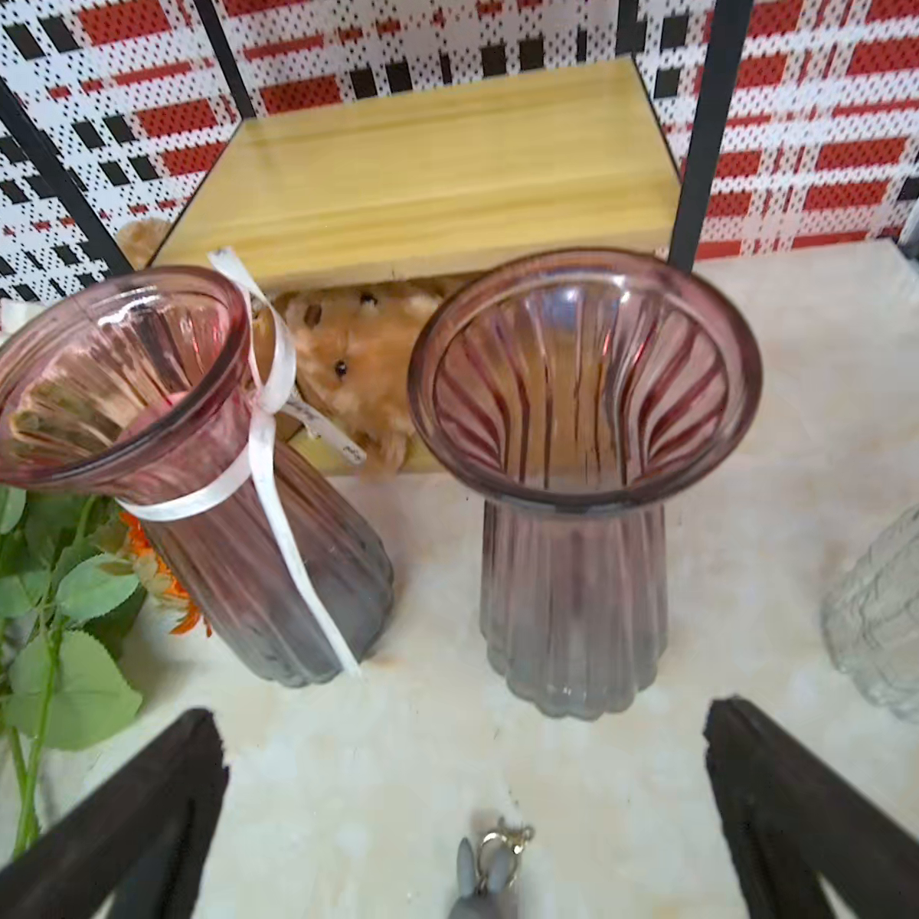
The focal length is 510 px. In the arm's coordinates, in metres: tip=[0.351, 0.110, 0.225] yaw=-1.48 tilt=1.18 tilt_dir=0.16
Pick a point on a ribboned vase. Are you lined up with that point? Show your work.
Ribboned vase: pixel (197, 477)
Going straight down, the gripper lands at: (536, 858)
Gap right in the image ≈ -0.103 m
Gap up in the image ≈ 0.089 m
Image right, in the arm's axes = (cos(yaw), sin(yaw)) = (cos(-1.48), sin(-1.48)) = (0.091, -0.996)
Image up, in the arm's axes = (-sin(yaw), cos(yaw)) = (0.996, 0.091)
Move = gap right × image right + gap up × image up = -0.103 × (0.091, -0.996) + 0.089 × (0.996, 0.091) = (0.079, 0.111) m
Target = tip + move = (0.351, 0.110) + (0.079, 0.111) = (0.430, 0.221) m
Length of the move = √(0.079² + 0.111²) = 0.136 m
Lined up (within 0.02 m)? 0.136 ≥ 0.02, so no
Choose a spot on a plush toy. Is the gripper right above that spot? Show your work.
Plush toy: pixel (358, 358)
Going straight down, the gripper lands at: (536, 858)
Gap right in the image ≈ -0.089 m
Gap up in the image ≈ 0.237 m
Image right, in the arm's axes = (cos(yaw), sin(yaw)) = (cos(-1.48), sin(-1.48)) = (0.091, -0.996)
Image up, in the arm's axes = (-sin(yaw), cos(yaw)) = (0.996, 0.091)
Move = gap right × image right + gap up × image up = -0.089 × (0.091, -0.996) + 0.237 × (0.996, 0.091) = (0.228, 0.110) m
Target = tip + move = (0.351, 0.110) + (0.228, 0.110) = (0.579, 0.220) m
Length of the move = √(0.228² + 0.110²) = 0.253 m
Lined up (within 0.02 m)? 0.253 ≥ 0.02, so no
